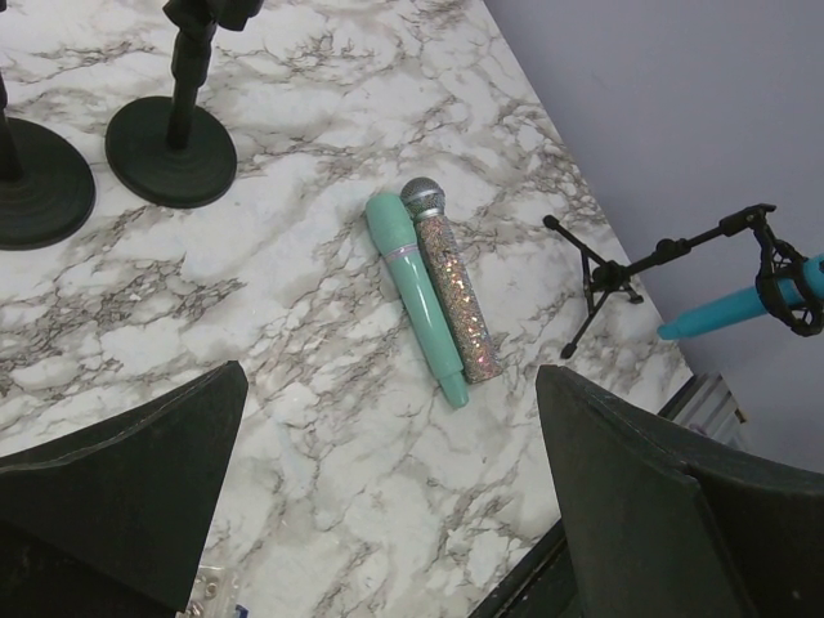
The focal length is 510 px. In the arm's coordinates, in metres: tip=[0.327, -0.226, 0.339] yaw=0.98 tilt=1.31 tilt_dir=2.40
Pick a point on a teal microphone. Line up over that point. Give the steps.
Teal microphone: pixel (393, 237)
Spot straight below the gripper: (212, 469)
Offset right in the picture ~ 0.135 m
Offset up in the picture ~ 0.231 m
Picture right, in the arm's axes = (cos(yaw), sin(yaw)) = (cos(0.98), sin(0.98)) = (0.557, 0.830)
Picture up, in the arm's axes = (-sin(yaw), cos(yaw)) = (-0.830, 0.557)
Move = offset right * picture right + offset up * picture up = 0.135 * (0.557, 0.830) + 0.231 * (-0.830, 0.557) = (-0.117, 0.241) m
Goal = tip + move = (0.327, -0.226) + (-0.117, 0.241) = (0.210, 0.015) m
Length of the move = sqrt((-0.117)**2 + 0.241**2) = 0.268 m
Already lined up (within 0.02 m)? 0.268 >= 0.02, so no
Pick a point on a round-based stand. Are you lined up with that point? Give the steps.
Round-based stand: pixel (189, 177)
Spot straight below the gripper: (212, 469)
Offset right in the picture ~ -0.061 m
Offset up in the picture ~ 0.248 m
Picture right, in the arm's axes = (cos(yaw), sin(yaw)) = (cos(0.98), sin(0.98)) = (0.557, 0.830)
Picture up, in the arm's axes = (-sin(yaw), cos(yaw)) = (-0.830, 0.557)
Move = offset right * picture right + offset up * picture up = -0.061 * (0.557, 0.830) + 0.248 * (-0.830, 0.557) = (-0.240, 0.088) m
Goal = tip + move = (0.327, -0.226) + (-0.240, 0.088) = (0.087, -0.138) m
Length of the move = sqrt((-0.240)**2 + 0.088**2) = 0.256 m
Lined up (within 0.02 m)? 0.256 >= 0.02, so no
